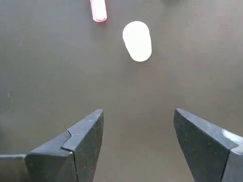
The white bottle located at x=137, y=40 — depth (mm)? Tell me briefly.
The camera is separated from the white bottle located at x=137, y=40 by 193 millimeters.
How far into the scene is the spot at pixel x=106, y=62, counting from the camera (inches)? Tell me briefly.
The spot at pixel x=106, y=62 lies at roughly 10.3 inches from the camera.
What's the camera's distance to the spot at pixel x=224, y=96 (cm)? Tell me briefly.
Measured from the camera, the spot at pixel x=224, y=96 is 21.6 centimeters away.
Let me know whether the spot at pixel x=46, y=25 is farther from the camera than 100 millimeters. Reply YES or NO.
YES
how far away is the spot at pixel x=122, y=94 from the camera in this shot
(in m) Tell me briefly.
The distance from the camera to the spot at pixel x=122, y=94 is 0.248 meters.
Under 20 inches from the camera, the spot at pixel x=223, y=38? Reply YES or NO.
YES
